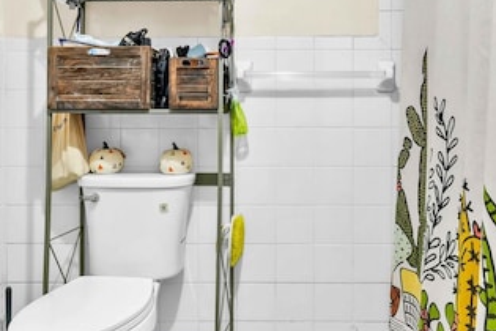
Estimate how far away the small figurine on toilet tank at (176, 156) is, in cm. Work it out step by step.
Edge pixels: (159, 158), (193, 158)
Real span ≈ 13.4 cm
Apparent span = 193 − 159 = 34 px
Focal length ≈ 470 px
Distance from the camera = focal length × real span ÷ apparent span = 470 × 13.4 ÷ 34 = 185.2 cm
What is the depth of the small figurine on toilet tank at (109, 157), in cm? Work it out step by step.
Edge pixels: (88, 158), (125, 158)
Real span ≈ 14.9 cm
Apparent span = 125 − 88 = 37 px
Distance from the camera = focal length × real span ÷ apparent span = 470 × 14.9 ÷ 37 = 189.3 cm
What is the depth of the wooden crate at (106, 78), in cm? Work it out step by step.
Edge pixels: (47, 78), (151, 78)
Real span ≈ 37.9 cm
Apparent span = 151 − 47 = 104 px
Distance from the camera = focal length × real span ÷ apparent span = 470 × 37.9 ÷ 104 = 171.3 cm
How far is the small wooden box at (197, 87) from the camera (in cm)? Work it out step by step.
Edge pixels: (193, 58), (193, 111)
Real span ≈ 19.5 cm
Apparent span = 111 − 58 = 53 px
Distance from the camera = focal length × real span ÷ apparent span = 470 × 19.5 ÷ 53 = 172.9 cm
